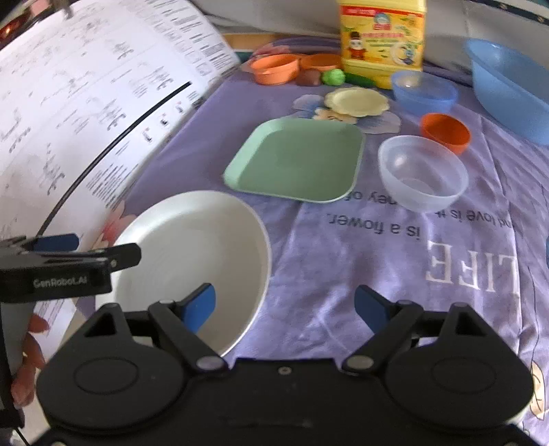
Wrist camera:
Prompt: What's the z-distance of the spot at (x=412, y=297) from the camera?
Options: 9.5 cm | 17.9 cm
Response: 17.9 cm

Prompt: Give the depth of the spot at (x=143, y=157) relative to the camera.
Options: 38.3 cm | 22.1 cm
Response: 38.3 cm

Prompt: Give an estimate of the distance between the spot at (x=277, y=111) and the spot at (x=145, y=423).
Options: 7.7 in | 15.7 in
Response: 15.7 in

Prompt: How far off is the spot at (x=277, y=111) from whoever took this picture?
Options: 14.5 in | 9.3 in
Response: 14.5 in

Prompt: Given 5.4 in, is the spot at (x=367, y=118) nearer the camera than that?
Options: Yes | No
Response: No

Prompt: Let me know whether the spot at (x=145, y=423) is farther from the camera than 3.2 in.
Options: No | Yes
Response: No

